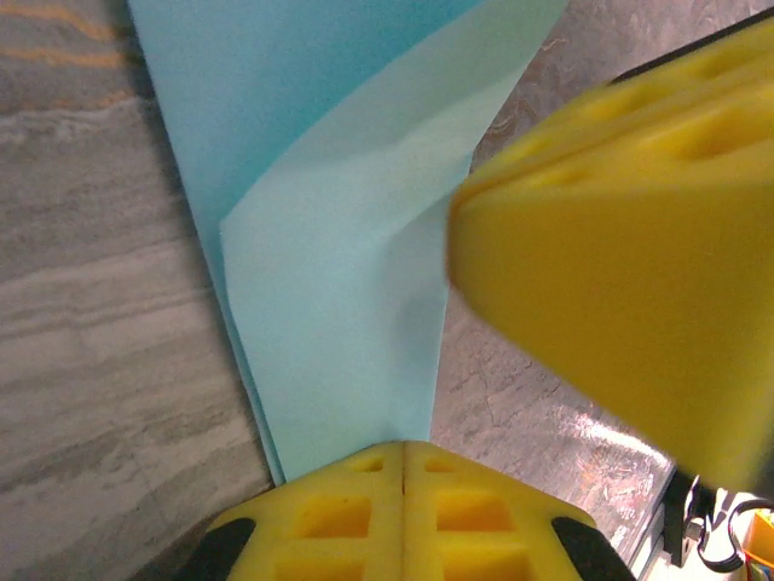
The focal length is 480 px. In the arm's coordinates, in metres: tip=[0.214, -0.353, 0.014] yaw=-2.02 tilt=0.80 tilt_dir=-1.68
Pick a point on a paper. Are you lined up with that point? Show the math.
Paper: at (339, 279)
Going straight down, the gripper lands at: (390, 464)
Error right in the picture ≈ -0.013 m
Error up in the picture ≈ 0.039 m
Picture right, in the arm's axes = (cos(yaw), sin(yaw)) = (cos(-2.02), sin(-2.02)) = (-0.434, -0.901)
Picture up, in the arm's axes = (-sin(yaw), cos(yaw)) = (0.901, -0.434)
Move = error right × picture right + error up × picture up = -0.013 × (-0.434, -0.901) + 0.039 × (0.901, -0.434) = (0.041, -0.005) m
Goal = tip + move = (0.214, -0.353) + (0.041, -0.005) = (0.255, -0.358) m
Length of the move = √(0.041² + (-0.005)²) = 0.041 m
Lined up (within 0.02 m)? 0.041 ≥ 0.02, so no
